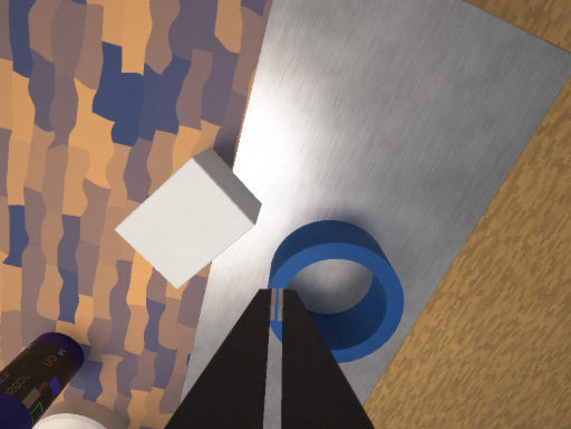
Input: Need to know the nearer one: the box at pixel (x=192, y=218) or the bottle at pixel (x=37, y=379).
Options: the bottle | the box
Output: the box
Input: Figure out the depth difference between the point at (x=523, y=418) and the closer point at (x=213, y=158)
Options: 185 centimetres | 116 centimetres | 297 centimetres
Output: 116 centimetres
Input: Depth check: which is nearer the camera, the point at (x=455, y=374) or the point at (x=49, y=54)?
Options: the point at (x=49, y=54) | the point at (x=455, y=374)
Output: the point at (x=49, y=54)
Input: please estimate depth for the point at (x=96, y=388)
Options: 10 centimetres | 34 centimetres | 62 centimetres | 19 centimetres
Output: 34 centimetres
